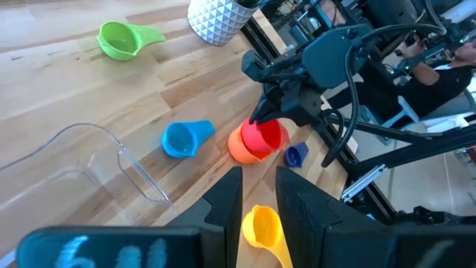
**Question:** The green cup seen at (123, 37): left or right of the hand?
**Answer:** left

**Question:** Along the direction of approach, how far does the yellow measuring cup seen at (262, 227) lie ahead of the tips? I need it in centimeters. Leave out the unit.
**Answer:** 26.8

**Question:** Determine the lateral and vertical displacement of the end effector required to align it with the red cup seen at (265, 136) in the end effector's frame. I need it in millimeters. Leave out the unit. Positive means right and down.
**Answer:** [37, 102]

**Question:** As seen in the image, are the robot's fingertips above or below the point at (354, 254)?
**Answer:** above

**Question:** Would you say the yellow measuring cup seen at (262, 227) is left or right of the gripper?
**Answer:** right

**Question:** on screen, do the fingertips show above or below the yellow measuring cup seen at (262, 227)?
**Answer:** above

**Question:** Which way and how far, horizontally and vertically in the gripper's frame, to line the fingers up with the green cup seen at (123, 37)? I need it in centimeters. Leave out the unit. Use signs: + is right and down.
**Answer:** [-22.5, -7.5]

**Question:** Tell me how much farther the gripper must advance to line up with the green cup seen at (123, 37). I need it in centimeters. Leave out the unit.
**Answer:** 37.5

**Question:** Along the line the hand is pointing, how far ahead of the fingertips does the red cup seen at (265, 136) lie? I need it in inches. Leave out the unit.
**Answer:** 13.2

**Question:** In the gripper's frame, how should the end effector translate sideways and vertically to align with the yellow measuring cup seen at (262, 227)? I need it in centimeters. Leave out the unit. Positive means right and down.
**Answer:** [3.1, 25.9]

